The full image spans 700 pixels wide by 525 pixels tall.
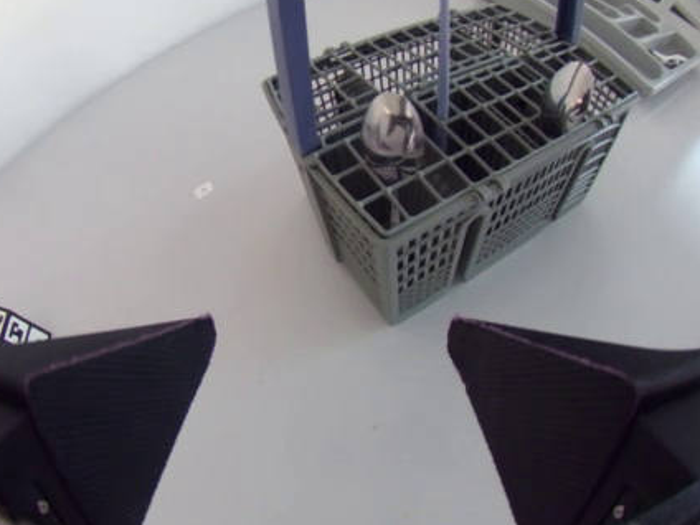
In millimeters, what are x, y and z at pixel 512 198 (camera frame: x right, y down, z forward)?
(91, -34, 193)

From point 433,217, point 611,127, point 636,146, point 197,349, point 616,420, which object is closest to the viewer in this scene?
point 616,420

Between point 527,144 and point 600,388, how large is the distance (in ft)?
0.507

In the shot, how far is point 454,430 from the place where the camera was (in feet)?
0.707

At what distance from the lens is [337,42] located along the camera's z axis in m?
0.436

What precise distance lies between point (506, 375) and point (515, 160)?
4.77 inches

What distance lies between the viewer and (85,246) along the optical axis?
0.325 m

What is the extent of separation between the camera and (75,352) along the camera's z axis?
0.052 m

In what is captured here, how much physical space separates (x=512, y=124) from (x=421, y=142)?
5.6 centimetres

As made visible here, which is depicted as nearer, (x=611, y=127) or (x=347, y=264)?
(x=611, y=127)

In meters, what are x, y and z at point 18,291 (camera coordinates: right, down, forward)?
(-0.385, 0.044, 0.311)

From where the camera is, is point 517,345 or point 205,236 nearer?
point 517,345

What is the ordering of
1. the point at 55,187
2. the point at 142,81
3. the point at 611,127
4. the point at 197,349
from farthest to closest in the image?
1. the point at 142,81
2. the point at 55,187
3. the point at 611,127
4. the point at 197,349

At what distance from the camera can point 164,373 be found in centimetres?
7.6

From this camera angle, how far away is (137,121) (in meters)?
0.417

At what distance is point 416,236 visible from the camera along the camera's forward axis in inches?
6.31

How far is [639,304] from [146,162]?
506mm

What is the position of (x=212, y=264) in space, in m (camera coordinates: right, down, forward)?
(-0.114, 0.003, 0.295)

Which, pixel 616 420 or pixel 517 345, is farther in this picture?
pixel 517 345

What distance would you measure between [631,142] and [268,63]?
45.2cm

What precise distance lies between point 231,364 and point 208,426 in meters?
0.050

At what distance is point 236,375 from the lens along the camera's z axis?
0.818 feet

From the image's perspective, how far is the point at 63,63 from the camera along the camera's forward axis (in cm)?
41.3
